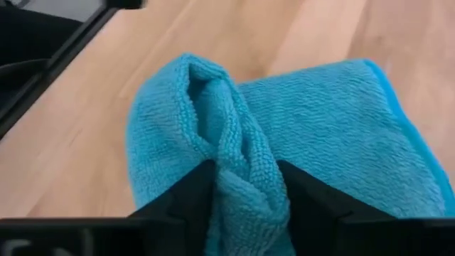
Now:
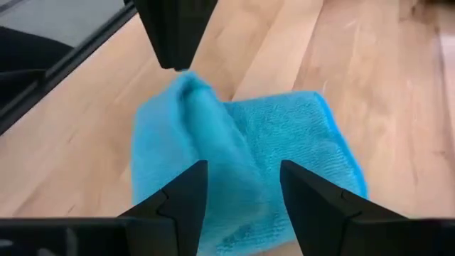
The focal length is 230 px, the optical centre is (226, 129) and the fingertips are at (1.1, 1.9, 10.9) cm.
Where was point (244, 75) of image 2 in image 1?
[277, 53]
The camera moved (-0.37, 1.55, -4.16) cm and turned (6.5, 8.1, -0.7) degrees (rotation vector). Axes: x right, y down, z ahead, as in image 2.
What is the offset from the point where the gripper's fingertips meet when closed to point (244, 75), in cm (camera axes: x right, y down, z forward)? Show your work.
Same point in image 1: (277, 53)
Lens distortion: small
Corrected for the turn = (277, 53) rotated by (-6.5, -8.1, 0.7) degrees = (243, 83)
Shift in y = 83 - 75 = 8 px, too small to triangulate
Estimated depth ≈ 21.9 cm
Right of the camera = (x - centre x) × depth / focal length = (244 - 226) × 21.9 / 230 = 1.7 cm
Down from the camera = (y - centre y) × depth / focal length = (75 - 129) × 21.9 / 230 = -5.1 cm
Offset = (right, down, depth) - fingertips = (1.7, -5.1, 21.9) - (1.1, 1.9, 10.9) = (0.6, -7.0, 11.0) cm
Is that point where the fingertips would close? no
